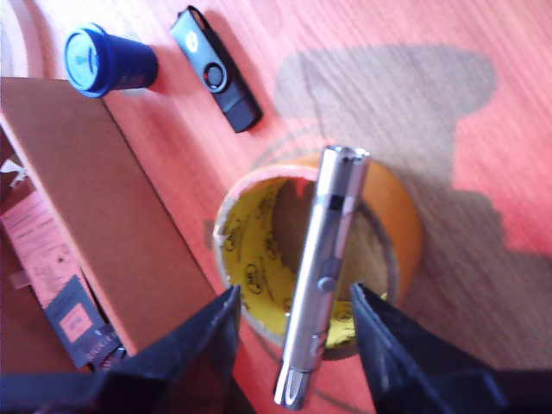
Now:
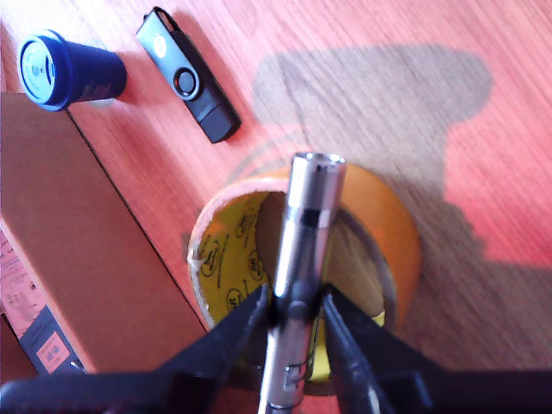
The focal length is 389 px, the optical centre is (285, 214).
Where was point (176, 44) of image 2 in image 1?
[207, 40]
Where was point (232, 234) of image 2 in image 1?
[252, 215]
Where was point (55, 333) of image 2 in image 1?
[79, 304]
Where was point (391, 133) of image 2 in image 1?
[399, 129]
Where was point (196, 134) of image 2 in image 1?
[221, 123]
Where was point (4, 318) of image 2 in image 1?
[30, 289]
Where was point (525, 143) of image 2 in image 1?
[520, 143]
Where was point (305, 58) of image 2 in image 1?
[325, 58]
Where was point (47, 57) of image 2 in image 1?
[91, 48]
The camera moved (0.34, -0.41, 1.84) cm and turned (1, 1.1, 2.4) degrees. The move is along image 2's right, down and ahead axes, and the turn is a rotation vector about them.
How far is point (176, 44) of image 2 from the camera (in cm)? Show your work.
Same point in image 1: (207, 40)
Lens distortion: small
Corrected for the turn = (207, 40) rotated by (-1, -1.1, -2.4) degrees = (193, 51)
Shift in x = 193 - 176 = 17 px
Pixels from centre = 193 - 285 = -92 px
Depth = (focal length * move right - pixels from centre * move ahead) / shift = (389 * 0.34 - (-92) * 1.84) / 17 = (132.26 - (-169.28)) / 17 = 301.54 / 17 = 17.7 cm
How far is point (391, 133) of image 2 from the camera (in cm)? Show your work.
Same point in image 1: (399, 129)
Lens distortion: small
Corrected for the turn = (399, 129) rotated by (-1, -1.1, -2.4) degrees = (387, 132)
Shift in x = 387 - 391 = -4 px, too small to triangulate
Depth ≈ 16.0 cm
